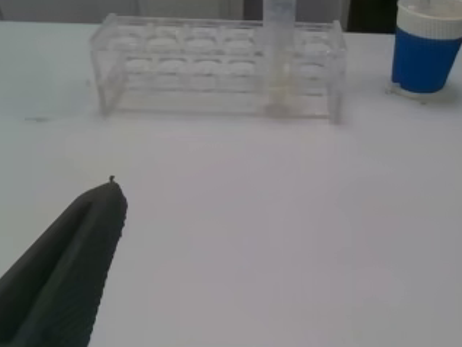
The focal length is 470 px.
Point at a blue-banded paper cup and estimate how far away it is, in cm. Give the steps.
Position in the image: (432, 29)
Opposite edges: (396, 41), (459, 47)
Size in pixels = √((459 - 396)² + (47 - 41)²) = 63 px
True size ≈ 6.3 cm
Depth = focal length × true size / size in pixels = 470 × 6.3 / 63 = 47.0 cm
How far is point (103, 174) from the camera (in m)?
0.400
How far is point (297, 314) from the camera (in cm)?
30.0
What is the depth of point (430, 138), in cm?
45.5
